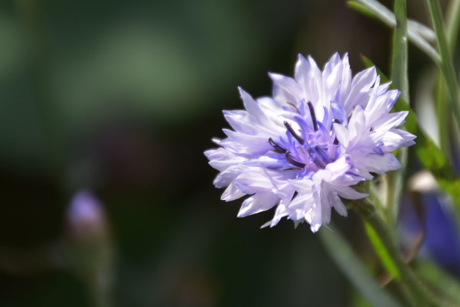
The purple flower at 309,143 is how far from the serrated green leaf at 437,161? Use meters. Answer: 0.030
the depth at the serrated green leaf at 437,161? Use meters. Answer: 0.208
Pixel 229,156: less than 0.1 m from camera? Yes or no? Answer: no
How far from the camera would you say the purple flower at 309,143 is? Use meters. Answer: 0.197
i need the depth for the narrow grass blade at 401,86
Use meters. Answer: 0.206
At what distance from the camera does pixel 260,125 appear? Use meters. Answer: 0.201
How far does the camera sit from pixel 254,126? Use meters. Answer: 0.200
